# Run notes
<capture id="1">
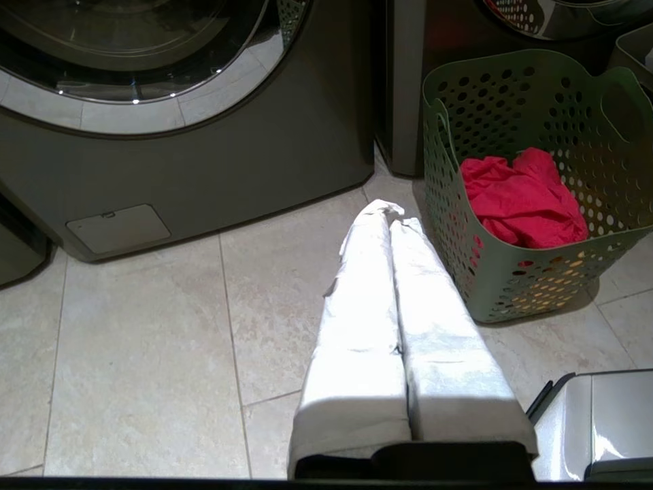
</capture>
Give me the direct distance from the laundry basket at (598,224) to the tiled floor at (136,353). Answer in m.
Approx. 0.838 meters

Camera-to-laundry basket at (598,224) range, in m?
Approx. 0.694 meters

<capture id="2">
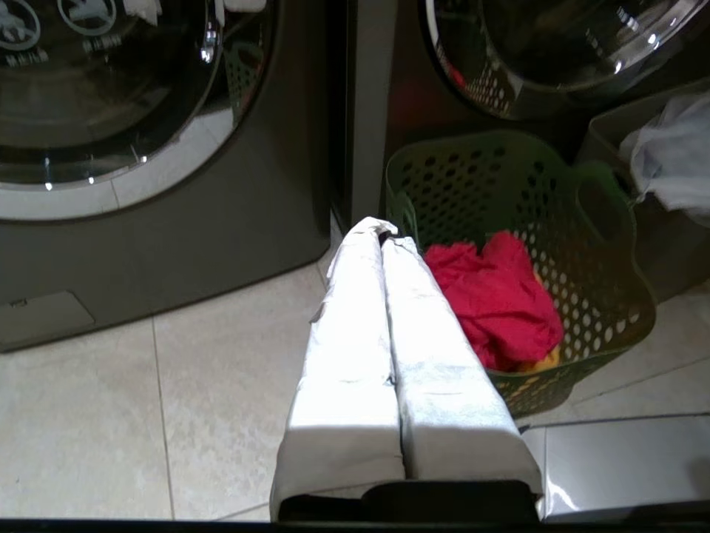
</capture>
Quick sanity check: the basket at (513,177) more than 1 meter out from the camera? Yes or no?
No

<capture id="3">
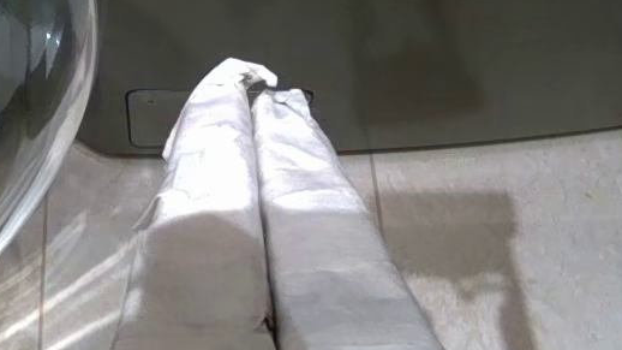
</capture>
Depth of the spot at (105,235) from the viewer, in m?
Approx. 0.743 meters

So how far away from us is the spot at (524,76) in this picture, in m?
Approx. 0.721 meters

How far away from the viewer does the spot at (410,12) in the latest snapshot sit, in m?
Approx. 0.596 meters

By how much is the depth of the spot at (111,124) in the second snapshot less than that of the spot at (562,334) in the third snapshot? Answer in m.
0.193 meters

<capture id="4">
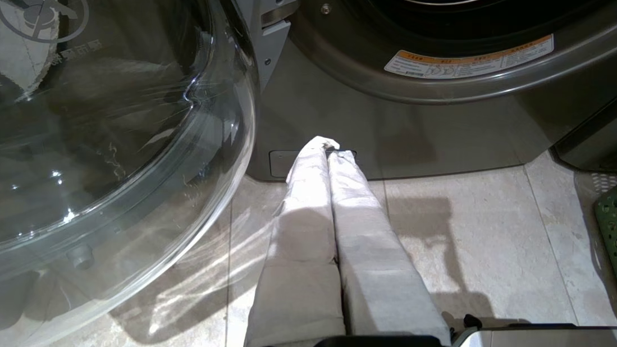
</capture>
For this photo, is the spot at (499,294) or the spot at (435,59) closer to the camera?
The spot at (435,59)

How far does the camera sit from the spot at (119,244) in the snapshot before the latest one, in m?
Approx. 0.741 meters

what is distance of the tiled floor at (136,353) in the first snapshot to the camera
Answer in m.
Approx. 0.833 meters

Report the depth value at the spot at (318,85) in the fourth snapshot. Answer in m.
Approx. 0.511 meters

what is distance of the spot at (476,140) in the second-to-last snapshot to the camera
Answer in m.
Approx. 0.832 meters

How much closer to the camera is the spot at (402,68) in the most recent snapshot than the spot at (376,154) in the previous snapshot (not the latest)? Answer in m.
0.291 meters

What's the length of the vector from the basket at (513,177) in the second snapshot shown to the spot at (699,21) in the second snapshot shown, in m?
Approx. 0.345 meters

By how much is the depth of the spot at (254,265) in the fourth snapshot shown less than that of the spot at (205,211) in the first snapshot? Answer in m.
0.182 meters

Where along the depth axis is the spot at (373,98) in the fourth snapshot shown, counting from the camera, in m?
Approx. 0.544 meters

